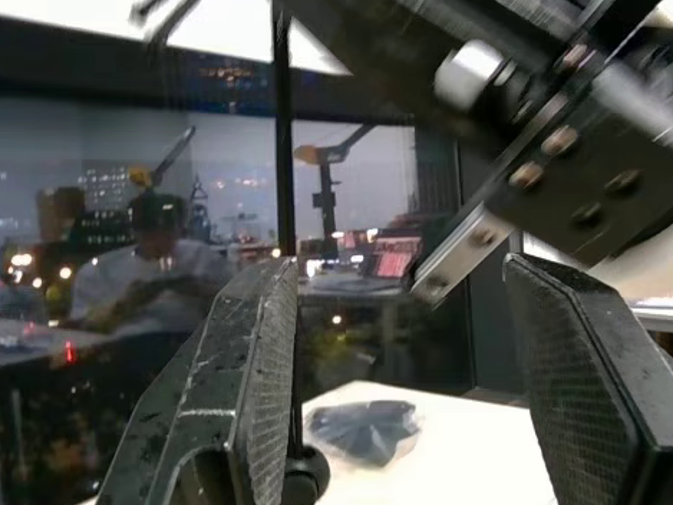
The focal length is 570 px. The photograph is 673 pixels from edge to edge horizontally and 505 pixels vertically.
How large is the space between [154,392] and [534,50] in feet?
0.288

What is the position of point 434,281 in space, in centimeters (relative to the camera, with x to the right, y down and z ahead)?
(2.4, 0.7, 14.1)

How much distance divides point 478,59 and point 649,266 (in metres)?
0.059

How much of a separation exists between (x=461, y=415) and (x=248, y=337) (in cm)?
72.9

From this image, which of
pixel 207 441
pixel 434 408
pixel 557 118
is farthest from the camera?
pixel 434 408

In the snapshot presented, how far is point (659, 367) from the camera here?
65 millimetres

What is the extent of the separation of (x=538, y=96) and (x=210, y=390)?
80mm

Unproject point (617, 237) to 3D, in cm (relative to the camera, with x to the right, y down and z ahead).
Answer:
(5.8, -0.3, 11.7)

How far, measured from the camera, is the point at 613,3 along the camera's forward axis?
0.345 ft

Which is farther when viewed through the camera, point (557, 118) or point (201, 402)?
point (557, 118)

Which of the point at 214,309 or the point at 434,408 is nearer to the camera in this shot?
the point at 214,309

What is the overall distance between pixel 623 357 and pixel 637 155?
0.051 m

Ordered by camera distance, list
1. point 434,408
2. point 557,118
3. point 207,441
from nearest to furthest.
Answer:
point 207,441
point 557,118
point 434,408

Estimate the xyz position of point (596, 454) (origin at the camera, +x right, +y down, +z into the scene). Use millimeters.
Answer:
(31, 24, 67)

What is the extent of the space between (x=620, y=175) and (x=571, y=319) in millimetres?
46

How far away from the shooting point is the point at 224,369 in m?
0.067

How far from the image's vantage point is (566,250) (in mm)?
118

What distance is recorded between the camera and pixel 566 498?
7.7 centimetres

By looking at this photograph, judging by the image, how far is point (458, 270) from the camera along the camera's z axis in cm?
13.7

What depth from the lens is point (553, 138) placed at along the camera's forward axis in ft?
0.335

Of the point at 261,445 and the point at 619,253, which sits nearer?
the point at 261,445

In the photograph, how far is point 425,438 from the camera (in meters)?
0.680

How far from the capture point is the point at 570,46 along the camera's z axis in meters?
0.104
